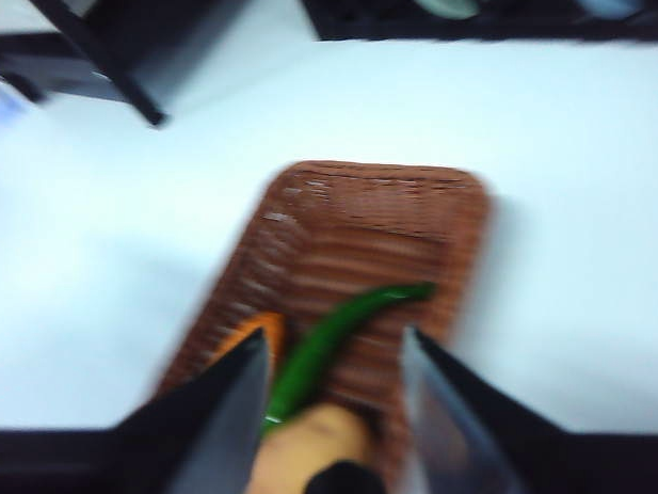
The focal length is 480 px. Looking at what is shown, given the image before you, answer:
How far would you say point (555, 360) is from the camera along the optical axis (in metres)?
0.318

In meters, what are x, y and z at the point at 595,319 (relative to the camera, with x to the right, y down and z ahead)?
(0.179, 0.049, 0.322)

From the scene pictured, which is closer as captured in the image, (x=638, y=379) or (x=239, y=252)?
(x=638, y=379)

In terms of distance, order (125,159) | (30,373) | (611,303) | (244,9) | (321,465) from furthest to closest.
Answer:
(244,9) > (125,159) > (30,373) > (611,303) > (321,465)

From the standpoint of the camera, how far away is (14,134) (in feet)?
2.812

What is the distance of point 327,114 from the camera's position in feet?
1.780

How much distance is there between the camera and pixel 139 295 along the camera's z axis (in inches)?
19.93

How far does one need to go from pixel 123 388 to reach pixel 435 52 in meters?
0.464

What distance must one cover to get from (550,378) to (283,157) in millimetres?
349

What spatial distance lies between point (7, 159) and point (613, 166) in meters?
0.880

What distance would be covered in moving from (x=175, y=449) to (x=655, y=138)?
42.5cm

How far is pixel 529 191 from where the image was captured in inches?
15.40

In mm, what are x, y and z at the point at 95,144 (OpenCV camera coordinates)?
(-345, -152, 720)

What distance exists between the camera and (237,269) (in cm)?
39.0

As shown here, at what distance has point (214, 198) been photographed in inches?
21.41

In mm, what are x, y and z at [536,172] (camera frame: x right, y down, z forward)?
(173, -62, 398)

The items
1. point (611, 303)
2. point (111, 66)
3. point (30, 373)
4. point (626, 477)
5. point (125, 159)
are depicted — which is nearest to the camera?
point (626, 477)

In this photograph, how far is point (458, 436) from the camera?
89mm

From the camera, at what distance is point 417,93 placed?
503mm

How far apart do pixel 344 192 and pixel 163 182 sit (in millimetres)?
295

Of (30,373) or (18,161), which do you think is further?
(18,161)

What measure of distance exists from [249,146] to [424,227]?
0.898ft

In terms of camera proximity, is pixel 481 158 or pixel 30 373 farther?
pixel 30 373
